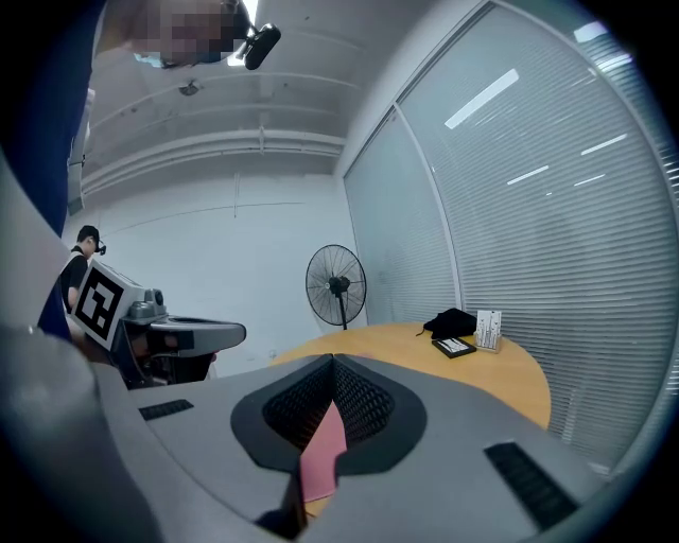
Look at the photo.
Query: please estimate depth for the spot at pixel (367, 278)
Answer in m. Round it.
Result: 1.62 metres
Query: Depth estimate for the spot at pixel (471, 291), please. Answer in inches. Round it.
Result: 27 inches
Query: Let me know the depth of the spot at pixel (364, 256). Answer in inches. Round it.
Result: 64 inches
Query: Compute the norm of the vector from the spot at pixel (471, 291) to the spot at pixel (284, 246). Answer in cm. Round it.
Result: 168 centimetres
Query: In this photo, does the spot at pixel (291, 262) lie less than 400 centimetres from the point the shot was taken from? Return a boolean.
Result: true
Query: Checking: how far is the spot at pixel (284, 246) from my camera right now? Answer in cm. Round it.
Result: 171 centimetres
